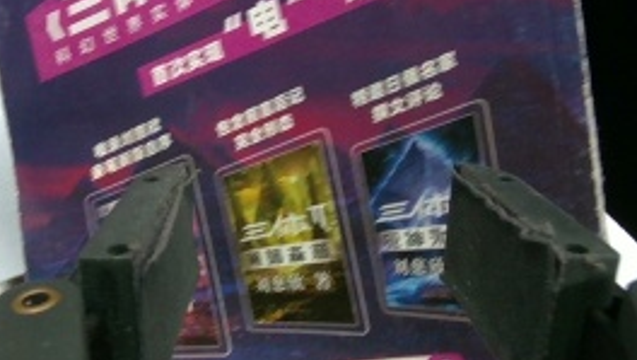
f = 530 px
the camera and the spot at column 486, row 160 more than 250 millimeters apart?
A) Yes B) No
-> B
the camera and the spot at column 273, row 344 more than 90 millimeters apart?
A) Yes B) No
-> A
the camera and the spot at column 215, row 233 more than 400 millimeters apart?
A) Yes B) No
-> B
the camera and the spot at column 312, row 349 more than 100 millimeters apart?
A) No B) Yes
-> B
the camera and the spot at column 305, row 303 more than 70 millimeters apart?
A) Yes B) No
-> A
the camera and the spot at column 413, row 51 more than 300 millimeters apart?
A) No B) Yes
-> A
